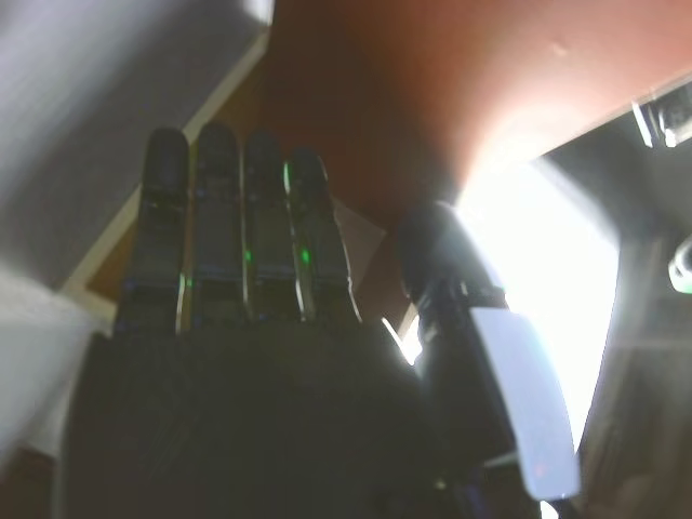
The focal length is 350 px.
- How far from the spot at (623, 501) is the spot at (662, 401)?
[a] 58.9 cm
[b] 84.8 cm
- a
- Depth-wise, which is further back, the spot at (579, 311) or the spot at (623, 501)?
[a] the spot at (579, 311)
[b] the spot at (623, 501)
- b
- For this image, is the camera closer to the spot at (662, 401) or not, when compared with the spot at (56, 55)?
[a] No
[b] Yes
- a
